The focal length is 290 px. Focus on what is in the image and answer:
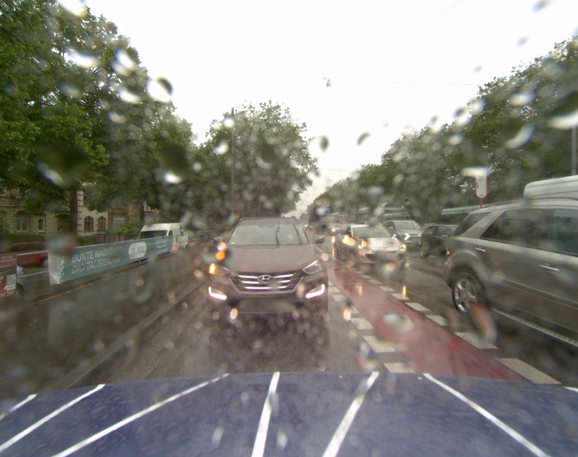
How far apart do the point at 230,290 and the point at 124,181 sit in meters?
18.6

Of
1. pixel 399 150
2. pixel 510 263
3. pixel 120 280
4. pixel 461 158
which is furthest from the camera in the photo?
pixel 399 150

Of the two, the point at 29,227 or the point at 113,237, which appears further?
the point at 113,237

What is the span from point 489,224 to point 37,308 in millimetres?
7809

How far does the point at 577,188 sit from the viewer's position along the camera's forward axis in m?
6.18

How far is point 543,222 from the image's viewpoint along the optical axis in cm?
359

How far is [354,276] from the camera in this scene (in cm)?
906

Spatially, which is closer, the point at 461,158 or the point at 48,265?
the point at 48,265

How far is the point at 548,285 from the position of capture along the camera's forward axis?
3.19 metres

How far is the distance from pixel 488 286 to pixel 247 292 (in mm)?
3250

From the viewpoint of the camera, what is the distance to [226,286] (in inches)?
157

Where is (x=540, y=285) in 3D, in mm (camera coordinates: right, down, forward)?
(2659, 601, 3234)

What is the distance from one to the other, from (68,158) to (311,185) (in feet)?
134

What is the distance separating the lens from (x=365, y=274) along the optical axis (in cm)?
943

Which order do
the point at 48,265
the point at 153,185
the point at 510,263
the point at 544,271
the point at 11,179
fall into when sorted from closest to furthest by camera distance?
the point at 544,271, the point at 510,263, the point at 48,265, the point at 11,179, the point at 153,185

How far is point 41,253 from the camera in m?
16.0

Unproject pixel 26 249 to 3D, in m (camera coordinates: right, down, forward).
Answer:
(-14.72, 1.17, 15.72)

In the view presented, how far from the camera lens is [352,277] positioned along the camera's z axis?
894 cm

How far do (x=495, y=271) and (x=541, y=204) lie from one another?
14.8 feet

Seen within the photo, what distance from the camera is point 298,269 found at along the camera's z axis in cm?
426

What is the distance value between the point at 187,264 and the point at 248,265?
24.9 feet

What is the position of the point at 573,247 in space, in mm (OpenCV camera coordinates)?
(3073, 201, 3306)
